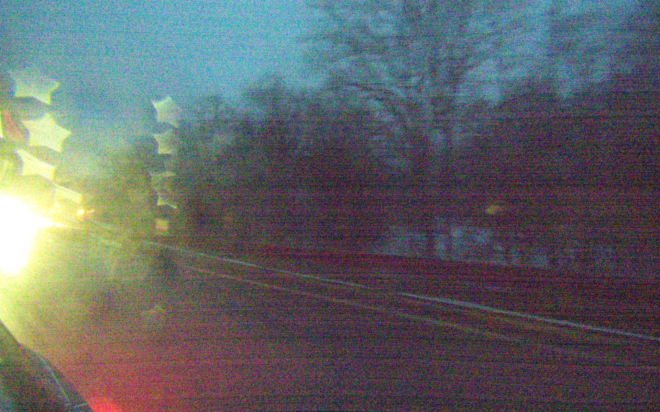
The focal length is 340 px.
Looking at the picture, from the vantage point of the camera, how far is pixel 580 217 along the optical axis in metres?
20.3

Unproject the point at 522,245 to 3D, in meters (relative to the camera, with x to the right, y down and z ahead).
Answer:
(11.15, 2.23, 19.38)

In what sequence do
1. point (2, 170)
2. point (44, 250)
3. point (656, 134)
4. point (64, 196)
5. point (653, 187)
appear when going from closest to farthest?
point (44, 250) → point (653, 187) → point (656, 134) → point (64, 196) → point (2, 170)

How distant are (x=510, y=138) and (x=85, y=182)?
178 ft

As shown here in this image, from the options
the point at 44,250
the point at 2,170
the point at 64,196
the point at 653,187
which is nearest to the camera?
the point at 44,250

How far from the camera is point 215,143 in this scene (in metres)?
61.0

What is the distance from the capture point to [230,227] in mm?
56898

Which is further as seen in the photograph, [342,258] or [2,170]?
[2,170]

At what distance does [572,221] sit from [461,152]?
1042cm

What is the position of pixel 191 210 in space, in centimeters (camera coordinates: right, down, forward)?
(-2220, 99, 5731)

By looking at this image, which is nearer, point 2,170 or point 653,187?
point 653,187

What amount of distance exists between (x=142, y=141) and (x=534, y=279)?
2998 inches

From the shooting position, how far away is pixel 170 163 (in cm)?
6926

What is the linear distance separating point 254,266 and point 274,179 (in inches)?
721

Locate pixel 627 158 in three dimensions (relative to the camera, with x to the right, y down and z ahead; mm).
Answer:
(23545, -3477, 26694)

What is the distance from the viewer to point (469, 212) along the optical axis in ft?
77.8

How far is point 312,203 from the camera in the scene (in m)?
36.0

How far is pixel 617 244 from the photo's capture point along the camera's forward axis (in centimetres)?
1738

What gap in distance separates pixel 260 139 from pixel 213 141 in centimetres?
1139

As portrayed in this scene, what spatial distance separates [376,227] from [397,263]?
20.7ft

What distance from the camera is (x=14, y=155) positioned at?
66.4 metres

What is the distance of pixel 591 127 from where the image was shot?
2895 cm

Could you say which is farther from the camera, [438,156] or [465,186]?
[438,156]
